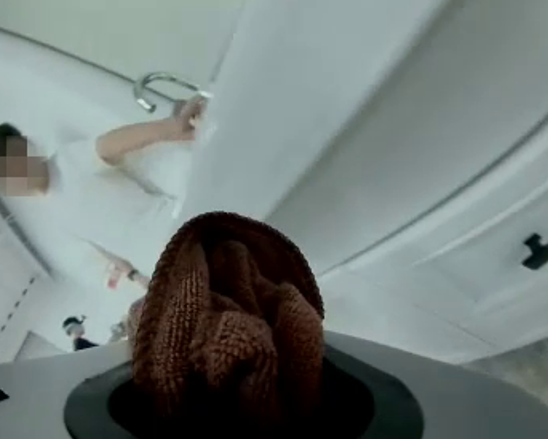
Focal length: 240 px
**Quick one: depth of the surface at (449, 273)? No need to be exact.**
Depth: 19 cm.

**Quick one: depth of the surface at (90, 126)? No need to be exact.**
Depth: 71 cm.

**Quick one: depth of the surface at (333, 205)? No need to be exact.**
Depth: 15 cm.

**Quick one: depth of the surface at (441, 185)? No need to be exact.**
Depth: 13 cm.

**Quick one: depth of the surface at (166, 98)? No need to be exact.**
Depth: 79 cm.

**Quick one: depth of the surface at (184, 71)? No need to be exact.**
Depth: 68 cm.

